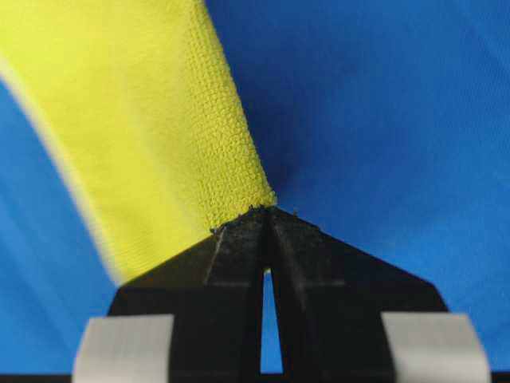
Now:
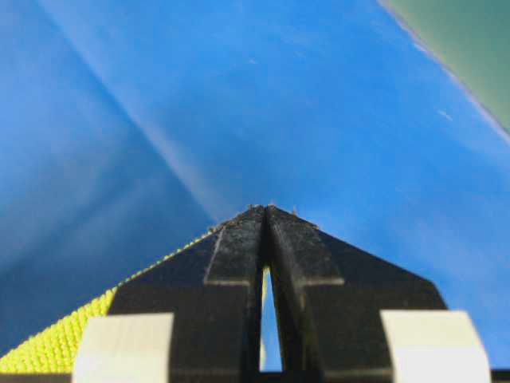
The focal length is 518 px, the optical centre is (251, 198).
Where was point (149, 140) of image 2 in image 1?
out of view
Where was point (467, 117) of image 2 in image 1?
out of view
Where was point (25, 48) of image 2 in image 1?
out of view
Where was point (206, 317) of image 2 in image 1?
on the gripper
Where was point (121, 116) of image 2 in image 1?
out of view
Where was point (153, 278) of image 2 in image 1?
on the gripper
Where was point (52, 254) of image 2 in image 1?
out of view
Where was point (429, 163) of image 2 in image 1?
out of view
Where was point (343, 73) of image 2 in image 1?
out of view
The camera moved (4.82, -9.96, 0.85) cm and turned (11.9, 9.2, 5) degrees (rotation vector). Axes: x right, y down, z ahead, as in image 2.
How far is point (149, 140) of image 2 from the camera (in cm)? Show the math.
In image 1: out of view, so can't triangulate
Depth ≈ 29.9 cm
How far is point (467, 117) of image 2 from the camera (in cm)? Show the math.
In image 1: out of view, so can't triangulate
Depth ≈ 30.1 cm
